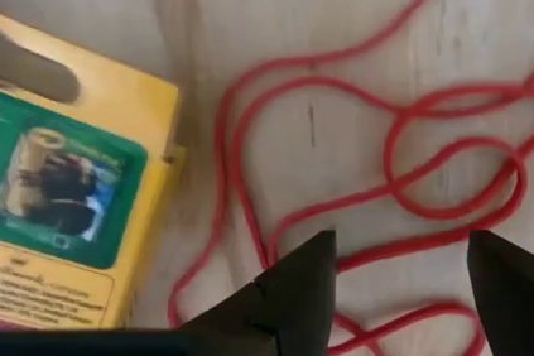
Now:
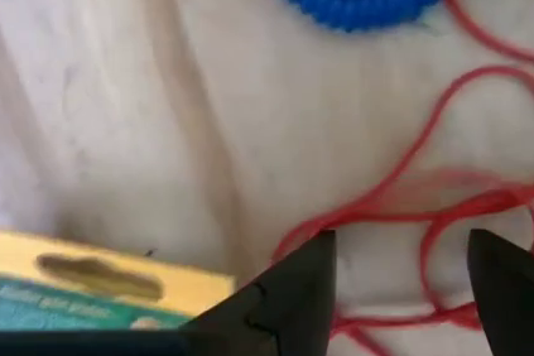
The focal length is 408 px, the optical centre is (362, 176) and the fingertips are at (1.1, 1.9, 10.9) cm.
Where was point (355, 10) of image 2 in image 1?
out of view
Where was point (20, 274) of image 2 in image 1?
out of view
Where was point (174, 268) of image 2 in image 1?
[96, 56]
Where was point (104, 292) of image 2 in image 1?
out of view
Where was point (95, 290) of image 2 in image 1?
out of view
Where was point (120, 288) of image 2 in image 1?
[15, 76]
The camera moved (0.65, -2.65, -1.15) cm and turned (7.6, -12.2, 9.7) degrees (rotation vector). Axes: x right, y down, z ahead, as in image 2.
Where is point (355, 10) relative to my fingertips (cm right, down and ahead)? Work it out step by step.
Match in image 1: out of view, so can't triangulate
Depth by eye ≈ 9.1 cm
Right of the camera = (x - centre x) · depth / focal length = (355 - 362) · 9.1 / 408 = -0.2 cm
Down from the camera = (y - centre y) · depth / focal length = (10 - 176) · 9.1 / 408 = -3.7 cm
Offset = (right, down, depth) - fingertips = (-0.2, -3.7, 9.1) - (1.1, 1.9, 10.9) = (-1.3, -5.6, -1.8) cm
Between the fingers? no
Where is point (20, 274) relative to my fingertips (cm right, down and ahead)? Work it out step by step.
Match in image 1: out of view, so can't triangulate
Depth by eye ≈ 10.4 cm
Right of the camera = (x - centre x) · depth / focal length = (20 - 362) · 10.4 / 408 = -8.7 cm
Down from the camera = (y - centre y) · depth / focal length = (274 - 176) · 10.4 / 408 = 2.5 cm
Offset = (right, down, depth) - fingertips = (-8.7, 2.5, 10.4) - (1.1, 1.9, 10.9) = (-9.8, 0.6, -0.5) cm
Between the fingers? no
